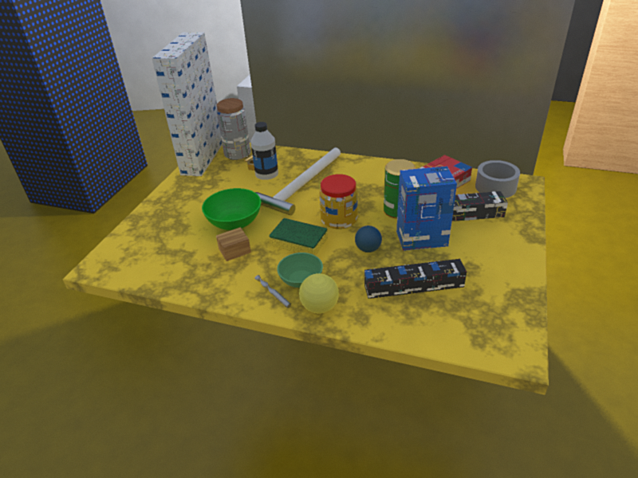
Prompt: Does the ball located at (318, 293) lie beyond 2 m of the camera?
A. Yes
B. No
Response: B.

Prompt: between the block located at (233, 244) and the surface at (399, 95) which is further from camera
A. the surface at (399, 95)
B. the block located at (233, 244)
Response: A.

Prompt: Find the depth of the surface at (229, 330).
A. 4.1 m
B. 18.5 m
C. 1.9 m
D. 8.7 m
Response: C.

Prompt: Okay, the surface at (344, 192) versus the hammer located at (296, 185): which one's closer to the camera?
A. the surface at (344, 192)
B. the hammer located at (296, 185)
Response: A.

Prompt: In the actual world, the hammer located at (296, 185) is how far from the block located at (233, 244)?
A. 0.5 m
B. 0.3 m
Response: B.

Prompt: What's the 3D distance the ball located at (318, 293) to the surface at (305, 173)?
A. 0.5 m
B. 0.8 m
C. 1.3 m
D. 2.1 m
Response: A.

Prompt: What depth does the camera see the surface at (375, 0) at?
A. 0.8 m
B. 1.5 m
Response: B.

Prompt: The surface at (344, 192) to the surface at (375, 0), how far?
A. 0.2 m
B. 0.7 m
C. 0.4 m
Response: B.

